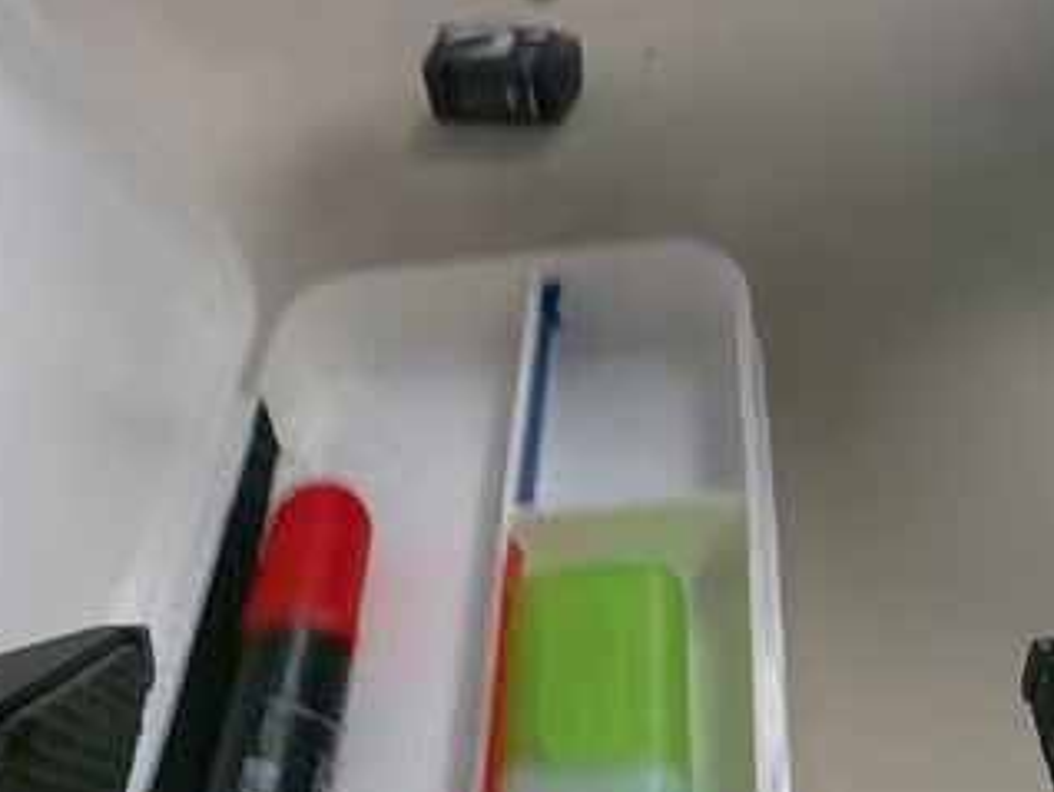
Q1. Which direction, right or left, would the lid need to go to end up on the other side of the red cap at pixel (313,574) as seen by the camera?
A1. Left.

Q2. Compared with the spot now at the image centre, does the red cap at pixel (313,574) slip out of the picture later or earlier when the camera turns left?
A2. Later.

